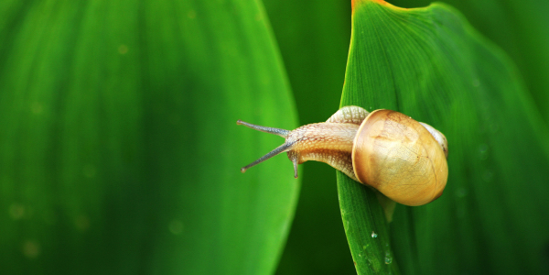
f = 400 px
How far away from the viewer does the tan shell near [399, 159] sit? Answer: It's roughly 7.2 cm from the lens.
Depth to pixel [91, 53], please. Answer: Roughly 7.1 cm from the viewpoint.
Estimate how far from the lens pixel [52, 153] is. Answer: About 7.3 cm.
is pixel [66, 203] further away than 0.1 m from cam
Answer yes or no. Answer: No.
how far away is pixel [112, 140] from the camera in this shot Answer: 7.5 cm from the camera.
